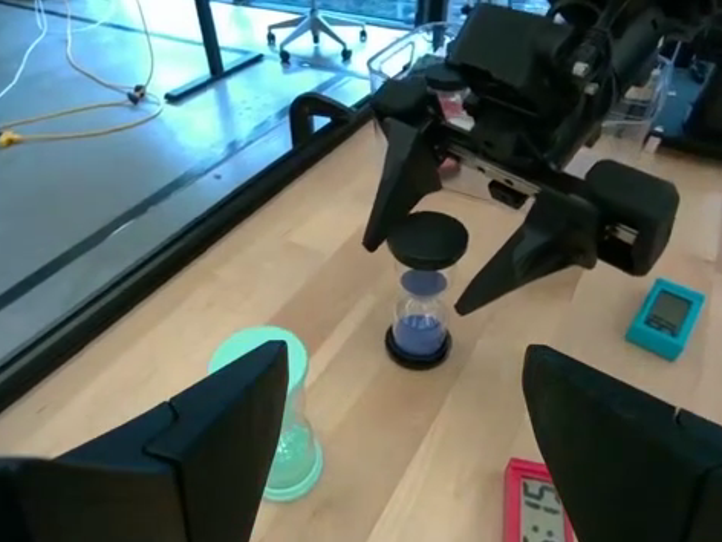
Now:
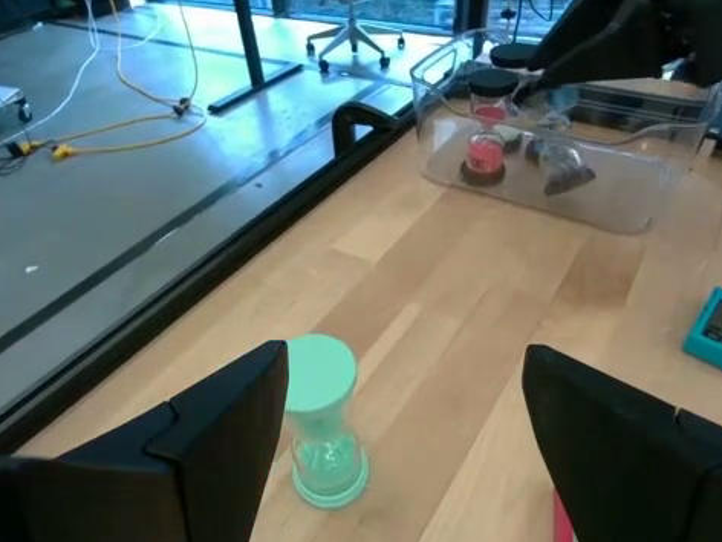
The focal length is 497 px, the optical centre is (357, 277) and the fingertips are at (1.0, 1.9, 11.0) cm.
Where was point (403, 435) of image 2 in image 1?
[357, 427]
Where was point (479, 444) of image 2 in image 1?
[432, 435]
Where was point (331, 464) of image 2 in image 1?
[284, 457]
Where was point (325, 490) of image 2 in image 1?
[277, 483]
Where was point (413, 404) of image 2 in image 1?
[368, 396]
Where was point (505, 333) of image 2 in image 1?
[459, 324]
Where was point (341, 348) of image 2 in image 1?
[295, 340]
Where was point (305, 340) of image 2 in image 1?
[258, 333]
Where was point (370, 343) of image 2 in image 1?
[326, 335]
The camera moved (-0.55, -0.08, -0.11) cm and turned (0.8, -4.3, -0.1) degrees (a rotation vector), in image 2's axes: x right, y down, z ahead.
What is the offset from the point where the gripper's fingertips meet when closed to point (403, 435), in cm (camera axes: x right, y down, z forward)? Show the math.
In image 1: (357, 427)
Lens distortion: small
Corrected for the turn = (357, 427) rotated by (-0.8, 4.3, 0.1) degrees = (394, 435)
Disparity in x = 394 - 403 = -9 px, too small to triangulate
Depth ≈ 30.5 cm
Right of the camera = (x - centre x) × depth / focal length = (403 - 357) × 30.5 / 497 = 2.8 cm
Down from the camera = (y - centre y) × depth / focal length = (435 - 277) × 30.5 / 497 = 9.7 cm
From the fingertips = (right, down, depth) - fingertips = (2.8, 9.7, 30.5) - (1.0, 1.9, 11.0) = (1.8, 7.8, 19.5) cm
If I closed now, would that point be between the fingertips? no
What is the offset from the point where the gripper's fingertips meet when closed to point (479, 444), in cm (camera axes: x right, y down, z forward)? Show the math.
In image 1: (432, 435)
Lens distortion: small
Corrected for the turn = (432, 435) rotated by (-0.8, 4.3, 0.1) degrees = (471, 445)
Disparity in x = 471 - 479 = -8 px, too small to triangulate
Depth ≈ 29.7 cm
Right of the camera = (x - centre x) × depth / focal length = (479 - 357) × 29.7 / 497 = 7.3 cm
Down from the camera = (y - centre y) × depth / focal length = (444 - 277) × 29.7 / 497 = 10.0 cm
From the fingertips = (right, down, depth) - fingertips = (7.3, 10.0, 29.7) - (1.0, 1.9, 11.0) = (6.3, 8.1, 18.7) cm
If I closed now, would that point be between the fingertips? no
